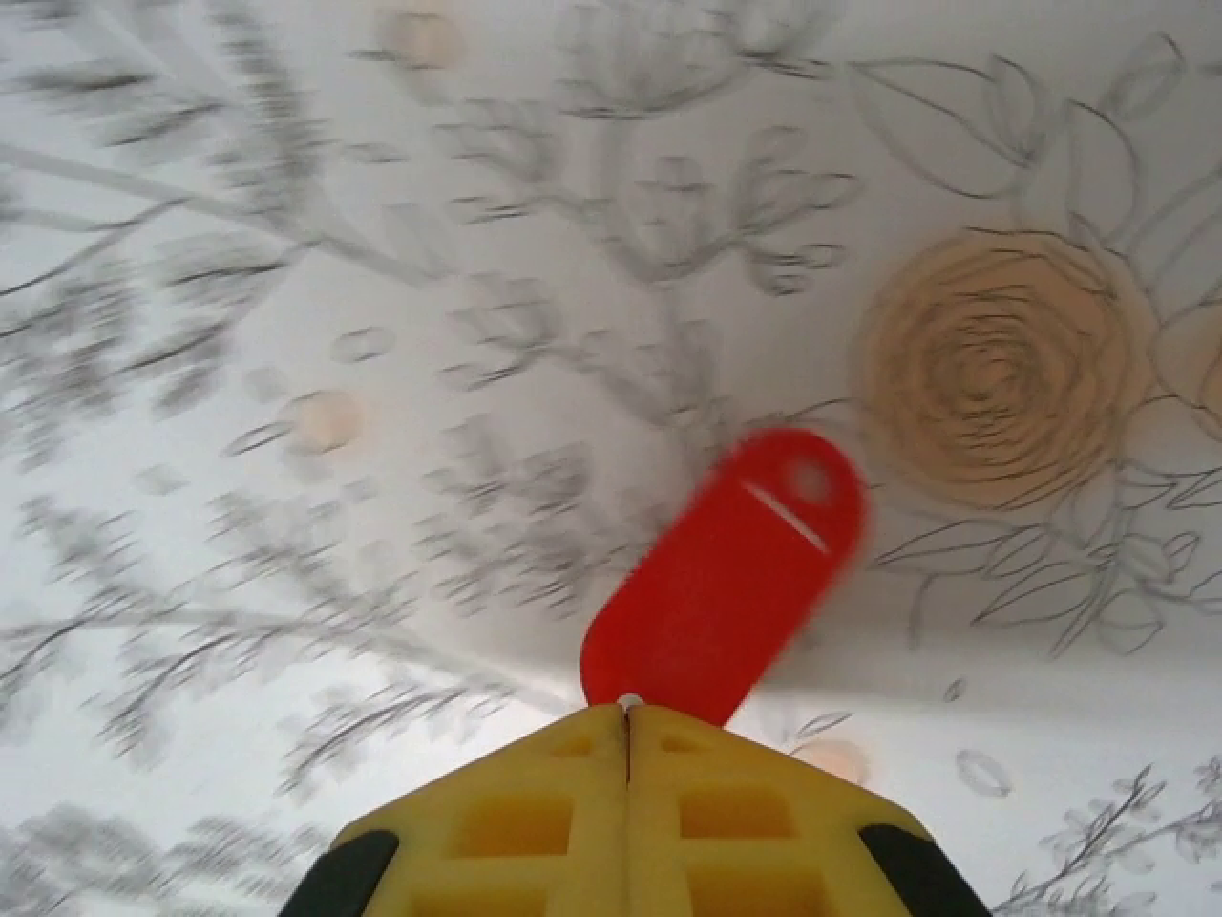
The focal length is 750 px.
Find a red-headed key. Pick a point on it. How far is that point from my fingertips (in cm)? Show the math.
Where the fingertips would meet: pixel (626, 742), depth: about 9.3 cm
Red-headed key: pixel (724, 574), depth: about 10.6 cm
Forward = object depth - fingertip depth = 10.6 - 9.3 = 1.3 cm
Right of the fingertips: about 1.4 cm
Down from the fingertips: about -1.9 cm
Straight-line distance = sqrt(forward^2 + right^2 + down^2) = sqrt(1.3^2 + 1.4^2 + (-1.9)^2) = 2.7 cm
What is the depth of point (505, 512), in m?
0.11
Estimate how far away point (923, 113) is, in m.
0.10
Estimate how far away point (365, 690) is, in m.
0.12
